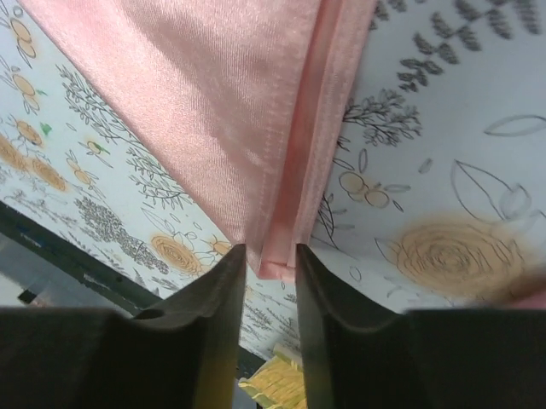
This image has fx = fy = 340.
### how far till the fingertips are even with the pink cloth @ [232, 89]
11 mm

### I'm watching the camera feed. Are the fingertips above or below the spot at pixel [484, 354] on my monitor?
above

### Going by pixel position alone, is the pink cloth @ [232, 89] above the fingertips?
yes

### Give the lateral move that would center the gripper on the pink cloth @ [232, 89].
left by 11 mm

